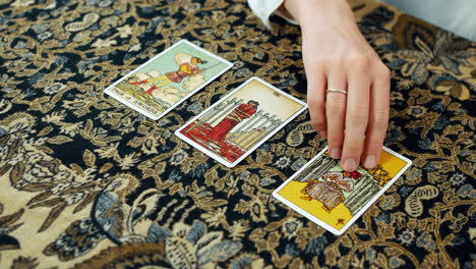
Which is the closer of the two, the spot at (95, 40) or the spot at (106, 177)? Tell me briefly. The spot at (106, 177) is the nearer one.
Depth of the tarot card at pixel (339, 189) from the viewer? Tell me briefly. Around 28.9 inches.
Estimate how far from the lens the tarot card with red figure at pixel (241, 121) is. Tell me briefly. Around 31.2 inches.
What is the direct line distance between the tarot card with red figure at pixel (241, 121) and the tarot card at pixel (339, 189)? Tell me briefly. Roughly 4.9 inches.
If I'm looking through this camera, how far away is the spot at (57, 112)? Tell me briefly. The spot at (57, 112) sits about 32.0 inches away.
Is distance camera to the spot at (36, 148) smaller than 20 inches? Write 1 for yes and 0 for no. 0
